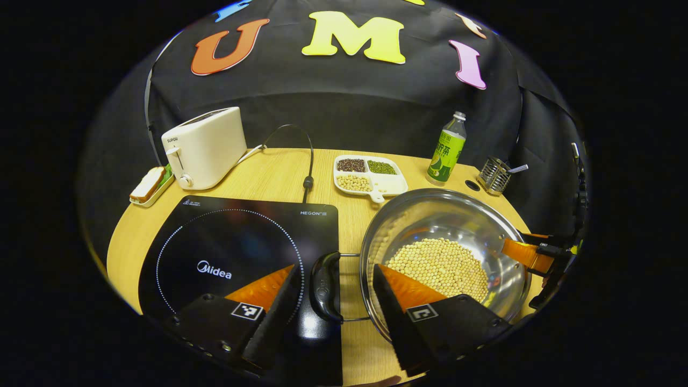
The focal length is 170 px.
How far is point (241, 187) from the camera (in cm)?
30.9
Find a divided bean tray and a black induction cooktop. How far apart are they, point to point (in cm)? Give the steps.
Divided bean tray: pixel (371, 174), depth ~ 34.3 cm
Black induction cooktop: pixel (236, 247), depth ~ 16.0 cm
Gap in the image plane ~ 21.2 cm
Depth gap = 34.3 - 16.0 = 18.3 cm
Total distance = sqrt(gap in the image plane**2 + depth gap**2) = sqrt(21.2**2 + 18.3**2) = 28.0 cm
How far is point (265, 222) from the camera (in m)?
0.20
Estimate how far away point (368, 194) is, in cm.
29.5
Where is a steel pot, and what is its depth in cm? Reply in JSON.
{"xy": [430, 215], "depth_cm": 22.2}
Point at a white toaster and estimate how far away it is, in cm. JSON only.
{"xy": [207, 148], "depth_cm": 24.8}
